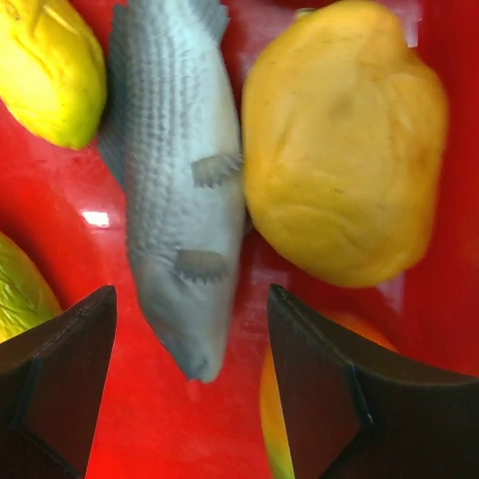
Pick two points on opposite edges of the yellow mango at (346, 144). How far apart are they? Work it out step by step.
True span ≈ 5.7 cm
Edge pixels: (242, 144), (445, 144)
Span in the image = 445 - 242 = 203 px
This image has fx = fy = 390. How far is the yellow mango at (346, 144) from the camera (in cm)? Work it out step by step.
Depth = focal length × true span / span in the image = 390 × 5.7 / 203 = 11.0 cm
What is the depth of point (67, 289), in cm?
23.1
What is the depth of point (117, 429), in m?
0.259
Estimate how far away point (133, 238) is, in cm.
16.1
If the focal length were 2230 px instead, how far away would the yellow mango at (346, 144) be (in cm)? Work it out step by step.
Depth = focal length × true span / span in the image = 2230 × 5.7 / 203 = 62.6 cm
